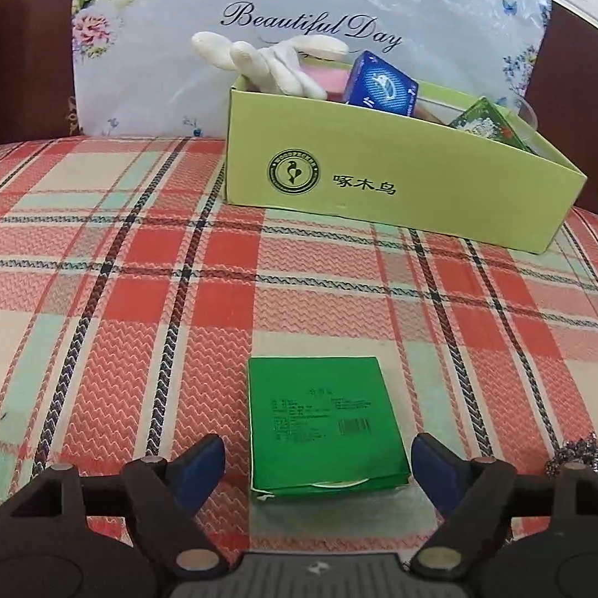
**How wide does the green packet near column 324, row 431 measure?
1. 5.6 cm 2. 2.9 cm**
1

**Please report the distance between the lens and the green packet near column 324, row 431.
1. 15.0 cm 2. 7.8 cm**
1

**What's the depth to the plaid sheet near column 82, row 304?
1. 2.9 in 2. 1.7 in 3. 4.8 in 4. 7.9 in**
4

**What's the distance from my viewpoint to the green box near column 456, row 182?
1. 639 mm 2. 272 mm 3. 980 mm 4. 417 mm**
2

